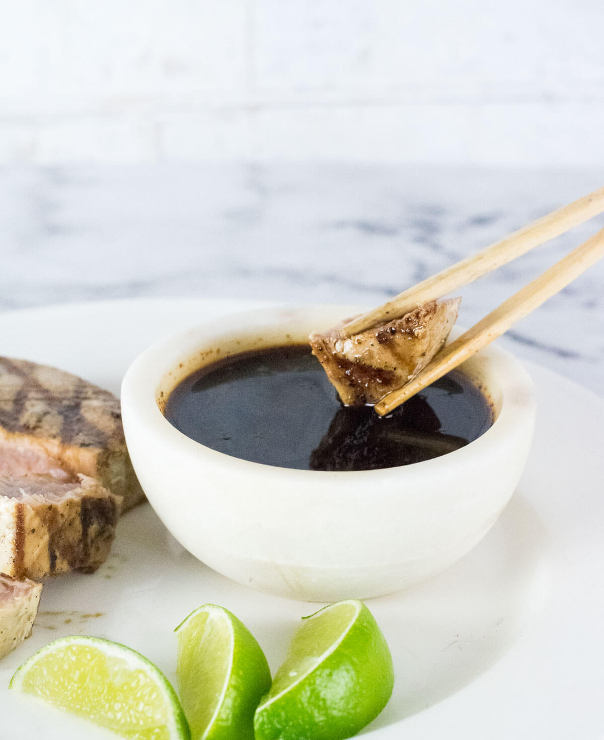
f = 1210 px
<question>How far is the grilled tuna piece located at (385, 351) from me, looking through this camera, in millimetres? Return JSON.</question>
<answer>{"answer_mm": 317}</answer>
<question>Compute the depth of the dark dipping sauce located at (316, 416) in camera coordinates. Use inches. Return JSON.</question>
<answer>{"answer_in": 12.7}</answer>
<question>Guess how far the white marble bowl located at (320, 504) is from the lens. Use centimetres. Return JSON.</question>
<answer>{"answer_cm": 28.3}</answer>
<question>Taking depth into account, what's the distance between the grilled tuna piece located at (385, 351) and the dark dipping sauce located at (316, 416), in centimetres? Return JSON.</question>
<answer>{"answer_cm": 2.6}</answer>
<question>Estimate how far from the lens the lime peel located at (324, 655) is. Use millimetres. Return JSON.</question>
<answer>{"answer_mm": 272}</answer>
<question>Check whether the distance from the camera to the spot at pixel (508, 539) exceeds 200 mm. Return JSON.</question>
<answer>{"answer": true}</answer>
